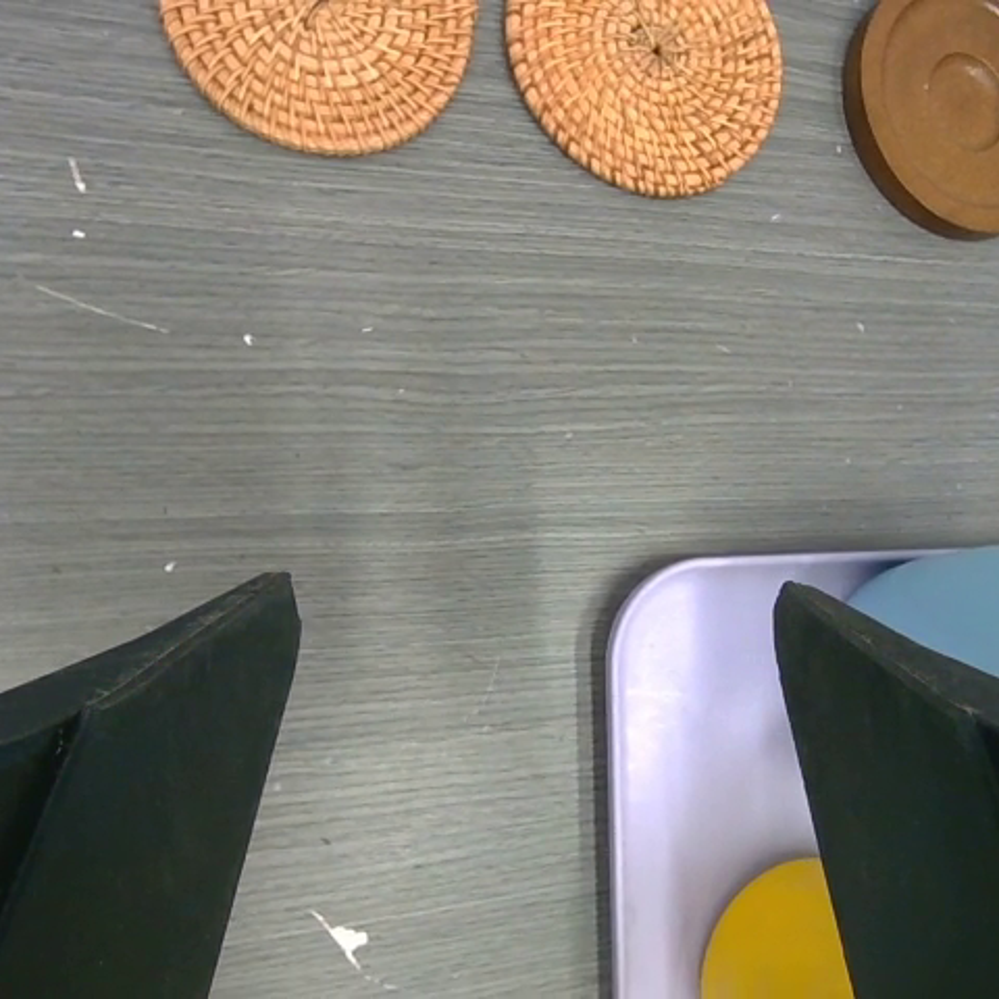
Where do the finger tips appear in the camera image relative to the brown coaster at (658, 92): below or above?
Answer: below
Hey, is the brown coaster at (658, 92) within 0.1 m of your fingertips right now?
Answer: no
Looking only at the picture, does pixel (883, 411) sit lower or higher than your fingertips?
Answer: higher
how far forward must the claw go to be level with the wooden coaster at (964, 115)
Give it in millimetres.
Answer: approximately 248 mm
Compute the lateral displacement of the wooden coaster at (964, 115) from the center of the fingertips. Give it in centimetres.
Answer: 17.1 cm right
